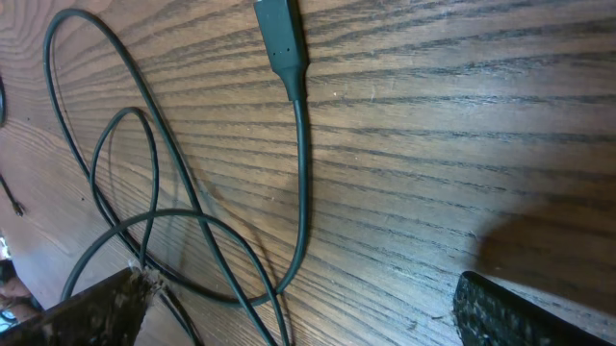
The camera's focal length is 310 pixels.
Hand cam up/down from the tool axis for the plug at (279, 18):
up
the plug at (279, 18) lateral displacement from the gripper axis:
left by 0.9 centimetres
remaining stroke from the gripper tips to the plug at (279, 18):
4.9 centimetres
